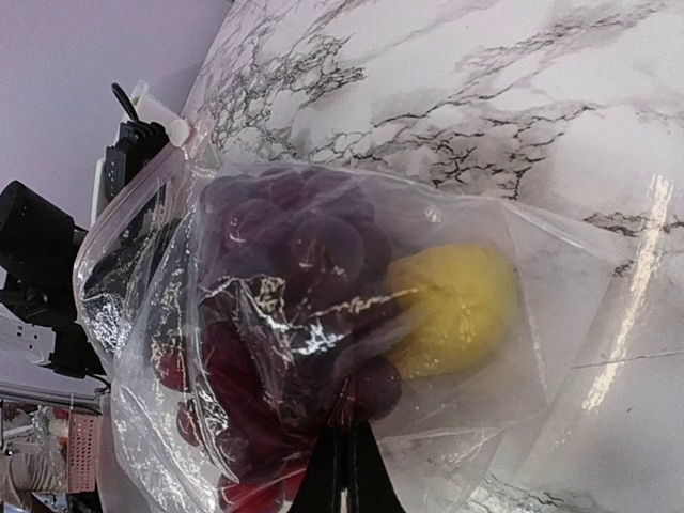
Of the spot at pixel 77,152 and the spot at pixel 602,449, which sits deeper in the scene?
The spot at pixel 77,152.
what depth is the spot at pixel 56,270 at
0.228 m.
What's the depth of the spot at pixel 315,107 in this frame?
0.261 m.
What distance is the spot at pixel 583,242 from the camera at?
0.109 m.
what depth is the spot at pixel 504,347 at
0.114 m.
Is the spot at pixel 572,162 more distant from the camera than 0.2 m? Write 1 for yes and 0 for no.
0
